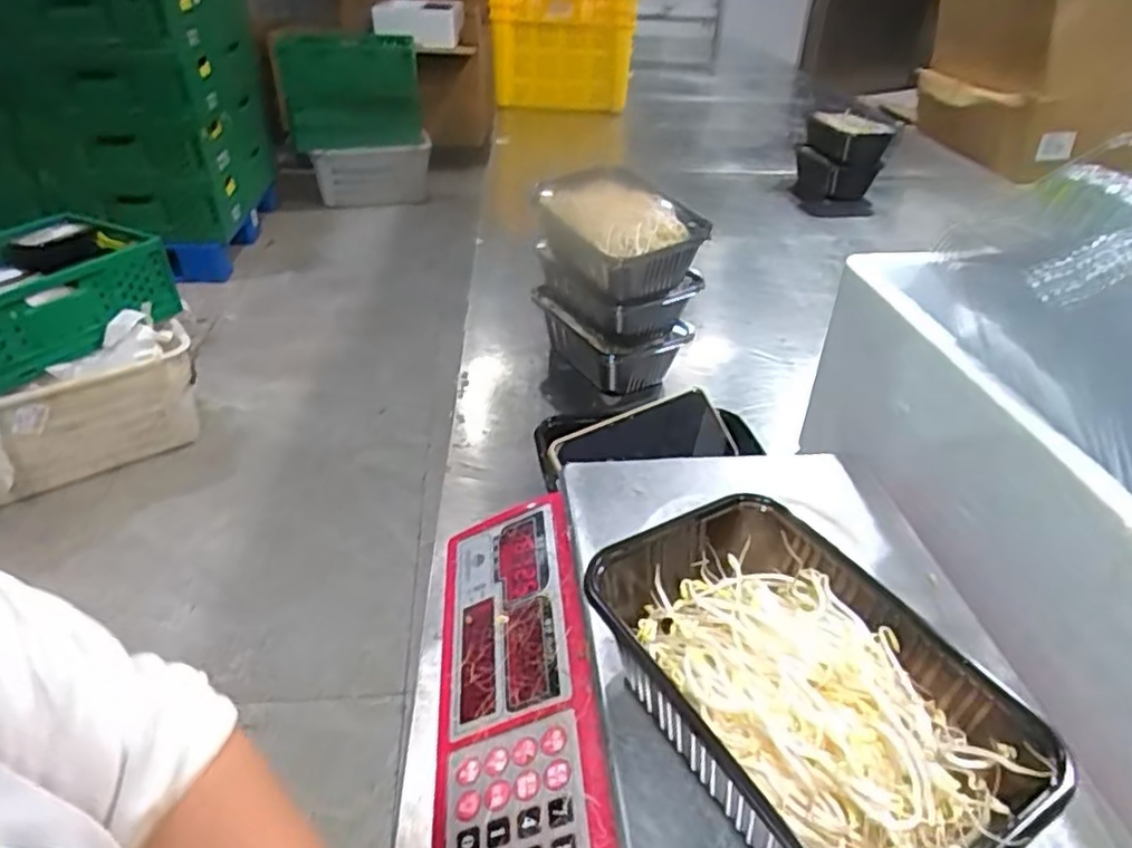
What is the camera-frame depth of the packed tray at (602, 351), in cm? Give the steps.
Opposite edges: (532, 297), (694, 336)
True size across the view ≈ 19.0 cm
Size in pixels = √((694 − 532)² + (336 − 297)²) = 167 px
Focal length ≈ 720 px
Distance = focal length × true size / size in pixels = 720 × 19.0 / 167 = 81.9 cm
